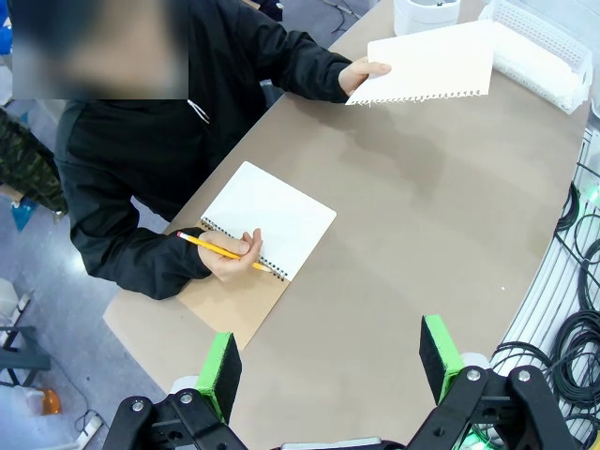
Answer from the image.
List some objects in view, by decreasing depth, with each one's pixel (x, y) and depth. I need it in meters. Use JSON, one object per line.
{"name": "orange bottle", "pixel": [51, 401], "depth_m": 1.399}
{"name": "black cable coil", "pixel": [568, 219], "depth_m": 0.611}
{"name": "spiral notebook", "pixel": [292, 223], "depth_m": 0.579}
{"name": "black cable coil", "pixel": [586, 303], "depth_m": 0.552}
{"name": "spiral notebook", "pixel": [457, 61], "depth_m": 0.374}

